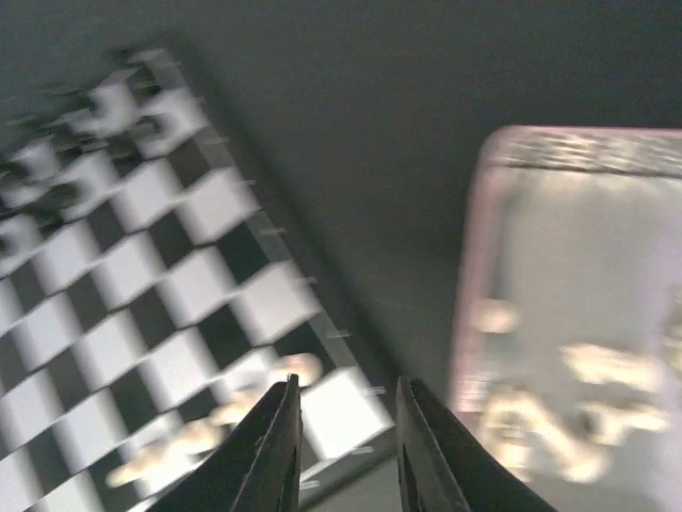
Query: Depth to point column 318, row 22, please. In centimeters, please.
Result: 25.1
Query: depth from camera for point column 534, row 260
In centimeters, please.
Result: 20.2
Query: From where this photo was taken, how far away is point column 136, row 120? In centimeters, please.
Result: 25.2
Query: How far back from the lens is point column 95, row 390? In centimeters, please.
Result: 23.1
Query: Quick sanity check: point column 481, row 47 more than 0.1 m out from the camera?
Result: Yes.
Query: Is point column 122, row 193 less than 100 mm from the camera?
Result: No.
